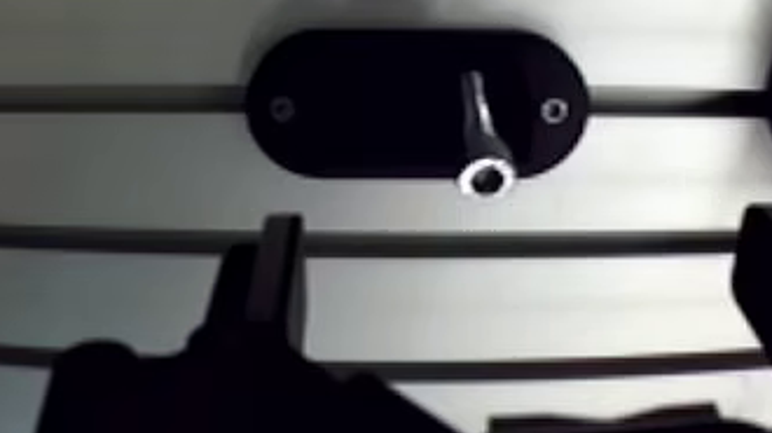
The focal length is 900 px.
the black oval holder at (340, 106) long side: 4.1 inches
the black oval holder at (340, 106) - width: 1.7 inches
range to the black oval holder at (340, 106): 10.3 inches
